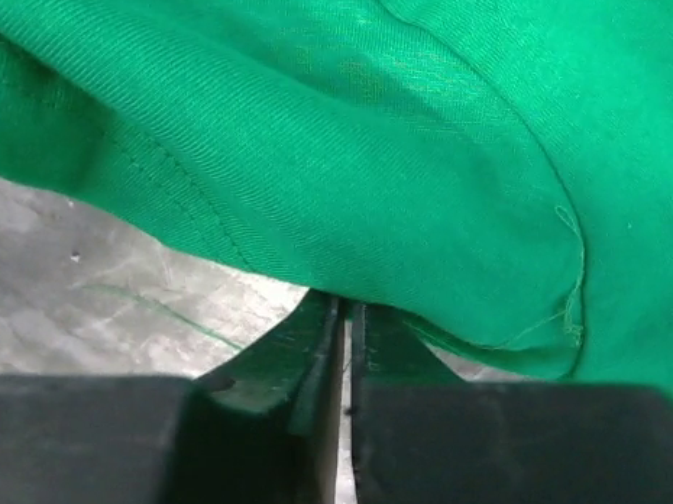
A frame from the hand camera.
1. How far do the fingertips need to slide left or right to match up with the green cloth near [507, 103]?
right: 37 millimeters
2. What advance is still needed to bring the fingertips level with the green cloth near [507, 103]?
~22 millimeters
